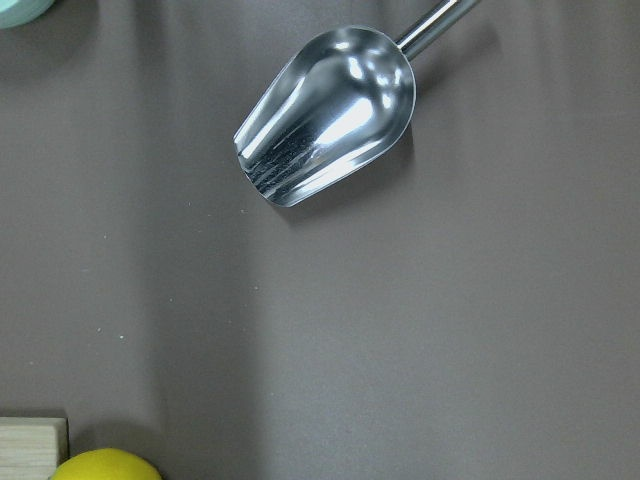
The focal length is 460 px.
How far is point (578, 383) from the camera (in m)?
0.365
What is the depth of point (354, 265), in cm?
37.1
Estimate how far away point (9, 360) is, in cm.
38.4
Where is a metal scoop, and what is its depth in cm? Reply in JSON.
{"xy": [329, 110], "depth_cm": 33.8}
